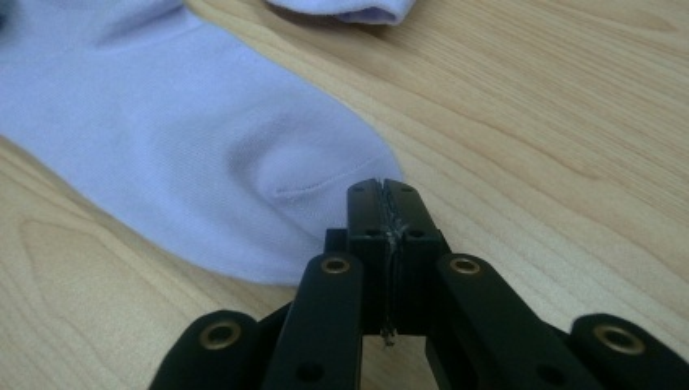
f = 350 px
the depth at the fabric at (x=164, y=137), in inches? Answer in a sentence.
Looking through the camera, the fabric at (x=164, y=137) is about 4.9 in away.
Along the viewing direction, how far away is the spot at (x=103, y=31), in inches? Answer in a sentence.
Relative to the camera, the spot at (x=103, y=31) sits at a depth of 5.5 in.
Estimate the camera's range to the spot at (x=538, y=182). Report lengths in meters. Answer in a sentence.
From the lens, the spot at (x=538, y=182) is about 0.126 m away.
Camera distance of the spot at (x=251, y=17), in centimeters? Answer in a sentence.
Measured from the camera, the spot at (x=251, y=17) is 15.2 cm away.
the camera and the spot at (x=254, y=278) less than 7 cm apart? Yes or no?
no
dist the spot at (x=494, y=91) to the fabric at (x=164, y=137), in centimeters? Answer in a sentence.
Going straight from the spot at (x=494, y=91) to the fabric at (x=164, y=137) covers 12.6 cm.
